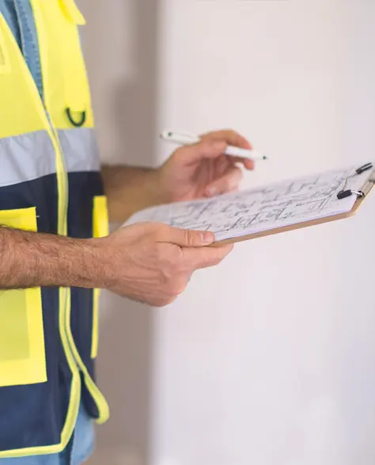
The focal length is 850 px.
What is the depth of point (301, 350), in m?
1.172
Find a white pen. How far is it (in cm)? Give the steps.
Location: (196, 139)
Endpoints: (160, 134), (267, 158)
Size in the image = √((267 - 160)² + (158 - 134)²) = 110 px
Real size ≈ 14.3 cm
Depth = focal length · real size / size in the image = 850 · 14.3 / 110 = 110.5 cm
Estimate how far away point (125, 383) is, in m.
1.296
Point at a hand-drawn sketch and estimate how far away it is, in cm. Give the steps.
Location: (258, 207)
Endpoints: (130, 222), (361, 181)
Size in the image = √((361 - 130)² + (222 - 181)²) = 235 px
Real size ≈ 26.2 cm
Depth = focal length · real size / size in the image = 850 · 26.2 / 235 = 94.8 cm
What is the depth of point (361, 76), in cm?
109.4
